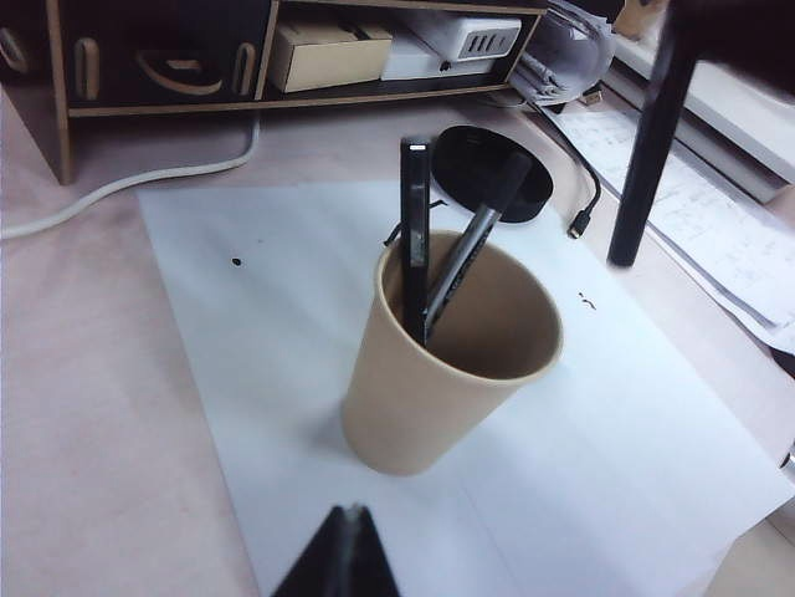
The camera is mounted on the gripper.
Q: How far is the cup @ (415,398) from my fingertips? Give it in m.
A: Approximately 0.11 meters
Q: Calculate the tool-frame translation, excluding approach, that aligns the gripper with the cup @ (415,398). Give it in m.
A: Right by 0.01 meters, down by 0.05 meters
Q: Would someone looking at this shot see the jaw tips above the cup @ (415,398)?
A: No
